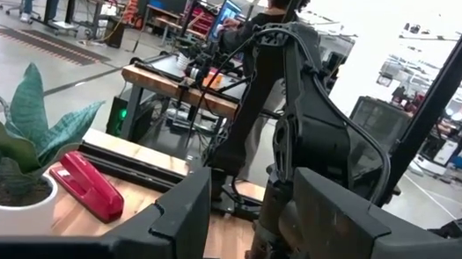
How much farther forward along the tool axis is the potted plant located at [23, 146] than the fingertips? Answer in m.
Only counting the approach direction, the potted plant located at [23, 146] is forward of the fingertip plane by 0.221 m.
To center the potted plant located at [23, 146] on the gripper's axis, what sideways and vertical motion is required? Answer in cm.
The sideways and vertical offset from the gripper's axis to the potted plant located at [23, 146] is 26.6 cm left and 7.9 cm down.
